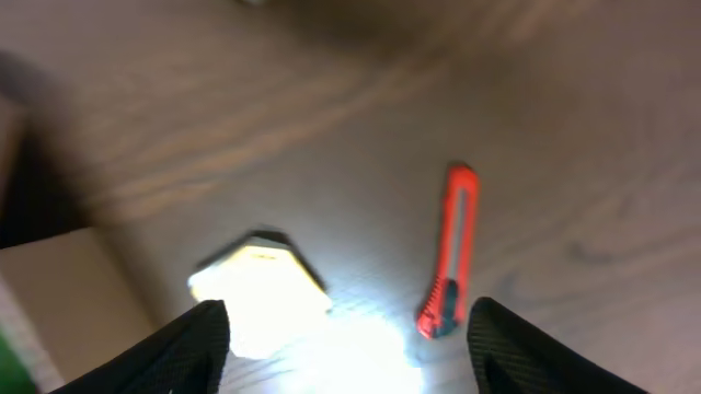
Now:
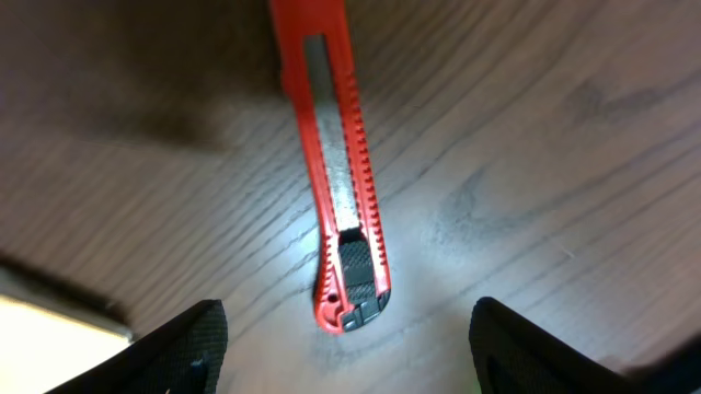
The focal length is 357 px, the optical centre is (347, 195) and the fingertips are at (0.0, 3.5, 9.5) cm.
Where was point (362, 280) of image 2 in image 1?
[448, 309]
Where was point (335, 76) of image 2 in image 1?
[466, 206]
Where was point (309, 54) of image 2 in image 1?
[459, 195]
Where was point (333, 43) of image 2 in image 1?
[469, 195]
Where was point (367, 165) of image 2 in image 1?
[469, 249]
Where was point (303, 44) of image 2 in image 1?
[458, 191]
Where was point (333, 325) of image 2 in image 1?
[425, 332]
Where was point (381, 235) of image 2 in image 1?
[464, 288]
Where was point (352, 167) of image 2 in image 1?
[461, 248]
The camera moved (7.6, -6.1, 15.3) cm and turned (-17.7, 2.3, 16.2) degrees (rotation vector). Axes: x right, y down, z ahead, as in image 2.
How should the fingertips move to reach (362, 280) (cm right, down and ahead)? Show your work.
Match in image 1: (448, 309)
Lens distortion: small
Without the rotation = (448, 309) rotated by (17.7, -2.3, -16.2) degrees = (441, 167)
Disparity in y = 167 - 280 = -113 px
Pixels from centre = 167 - 195 = -28 px
Depth = (focal length * move down - pixels from centre * move ahead) / disparity = (357 * (-6.1) - (-28) * 15.3) / (-113) = (-2177.7 - (-428.4)) / (-113) = -1749.3 / (-113) = 15.5 cm
Right of the camera = (x - centre x) * depth / focal length = (362 - 347) * 15.5 / 357 = 0.7 cm
Down from the camera = (y - centre y) * depth / focal length = (280 - 195) * 15.5 / 357 = 3.7 cm
Offset = (right, down, depth) - fingertips = (0.7, 3.7, 15.5) - (0.0, 3.5, 9.5) = (0.7, 0.2, 6.0) cm
Between the fingers? no
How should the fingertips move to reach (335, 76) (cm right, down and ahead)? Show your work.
Match in image 1: (466, 206)
Lens distortion: small
Without the rotation = (466, 206) rotated by (17.7, -2.3, -16.2) degrees = (439, 61)
Disparity in x = 439 - 335 = 104 px
Pixels from centre = 439 - 347 = 92 px
Depth = (focal length * move right - pixels from centre * move ahead) / disparity = (357 * 7.6 - 92 * 15.3) / 104 = (2713.2 - 1407.6) / 104 = 1305.6 / 104 = 12.6 cm
Right of the camera = (x - centre x) * depth / focal length = (335 - 347) * 12.6 / 357 = -0.4 cm
Down from the camera = (y - centre y) * depth / focal length = (76 - 195) * 12.6 / 357 = -4.2 cm
Offset = (right, down, depth) - fingertips = (-0.4, -4.2, 12.6) - (0.0, 3.5, 9.5) = (-0.4, -7.7, 3.1) cm
Between the fingers? no
